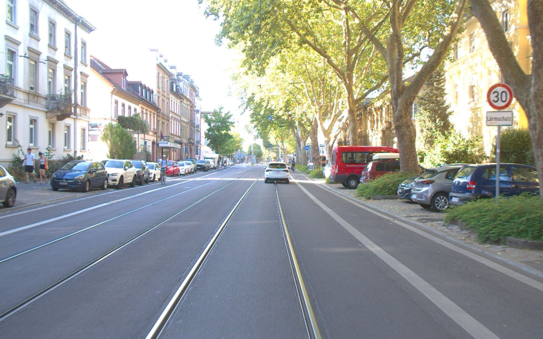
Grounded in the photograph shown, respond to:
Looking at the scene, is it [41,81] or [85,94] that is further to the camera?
[85,94]

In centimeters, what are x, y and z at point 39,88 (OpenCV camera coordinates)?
(-1551, -516, 3394)

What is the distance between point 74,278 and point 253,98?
62.1 meters

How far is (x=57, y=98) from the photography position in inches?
1454

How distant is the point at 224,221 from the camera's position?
1300cm

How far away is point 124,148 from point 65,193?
1040 inches

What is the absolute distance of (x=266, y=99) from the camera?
61329 millimetres

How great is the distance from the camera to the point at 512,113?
11396mm

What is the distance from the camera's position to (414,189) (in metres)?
17.4

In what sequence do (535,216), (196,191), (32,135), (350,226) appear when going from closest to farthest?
1. (535,216)
2. (350,226)
3. (196,191)
4. (32,135)

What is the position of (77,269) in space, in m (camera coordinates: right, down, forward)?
(-2.74, 1.35, 7.18)

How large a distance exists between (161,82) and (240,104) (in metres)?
15.7

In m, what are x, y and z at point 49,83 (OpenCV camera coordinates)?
(-15.93, -5.93, 36.43)

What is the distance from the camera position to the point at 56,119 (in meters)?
36.8

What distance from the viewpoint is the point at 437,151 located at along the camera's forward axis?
3767 centimetres

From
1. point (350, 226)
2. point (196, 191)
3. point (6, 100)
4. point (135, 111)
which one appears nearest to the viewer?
point (350, 226)

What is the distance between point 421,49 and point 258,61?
453 inches

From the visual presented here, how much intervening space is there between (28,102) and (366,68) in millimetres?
27268

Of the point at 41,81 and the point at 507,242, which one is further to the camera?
the point at 41,81

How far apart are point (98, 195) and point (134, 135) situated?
3668 centimetres

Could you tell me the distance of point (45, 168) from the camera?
92.8 ft

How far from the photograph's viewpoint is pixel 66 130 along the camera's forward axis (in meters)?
39.3

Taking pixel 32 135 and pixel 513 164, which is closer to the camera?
pixel 513 164
